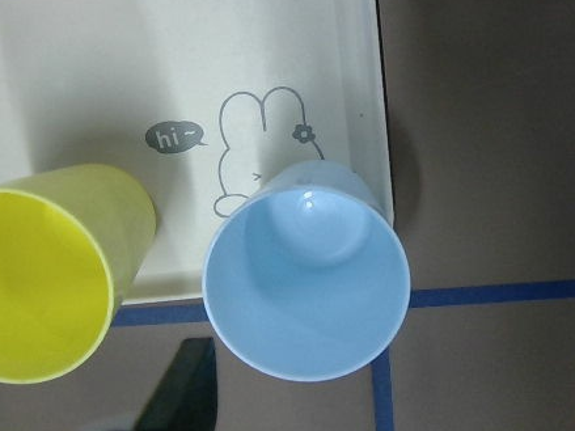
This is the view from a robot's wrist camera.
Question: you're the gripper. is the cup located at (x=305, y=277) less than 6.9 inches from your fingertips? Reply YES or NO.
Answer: YES

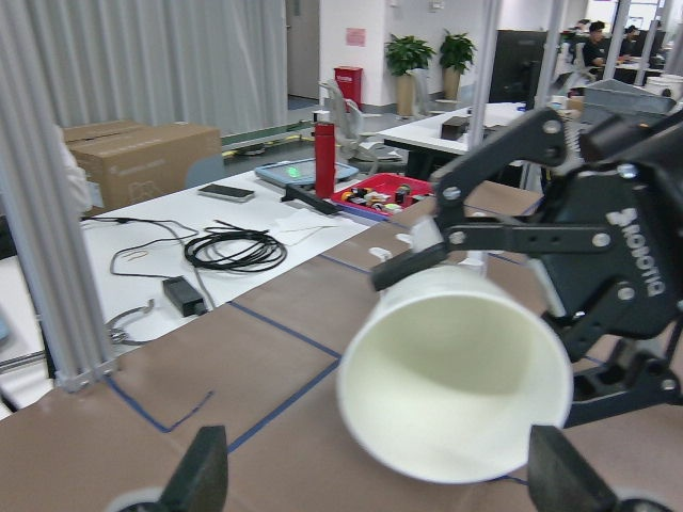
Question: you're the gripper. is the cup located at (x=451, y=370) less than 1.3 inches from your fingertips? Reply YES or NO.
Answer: NO

